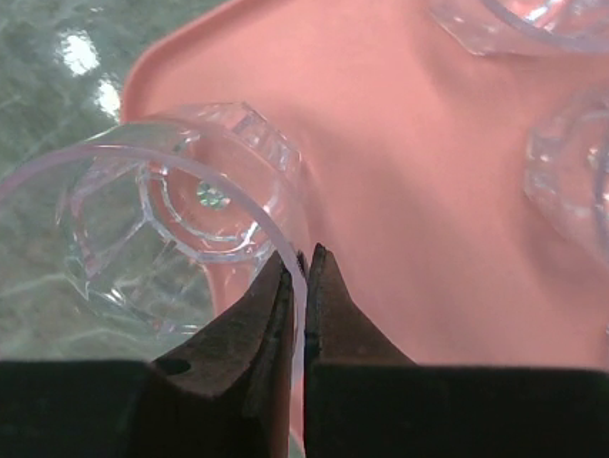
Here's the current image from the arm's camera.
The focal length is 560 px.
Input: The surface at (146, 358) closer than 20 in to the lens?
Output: yes
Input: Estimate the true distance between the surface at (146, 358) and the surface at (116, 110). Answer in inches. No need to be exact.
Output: 4 in
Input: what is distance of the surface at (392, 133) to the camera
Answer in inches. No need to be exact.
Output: 9 in
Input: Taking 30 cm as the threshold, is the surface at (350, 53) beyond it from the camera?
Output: no
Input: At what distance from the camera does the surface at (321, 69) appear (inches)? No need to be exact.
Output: 9 in
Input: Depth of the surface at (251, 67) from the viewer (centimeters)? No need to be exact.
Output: 23 cm
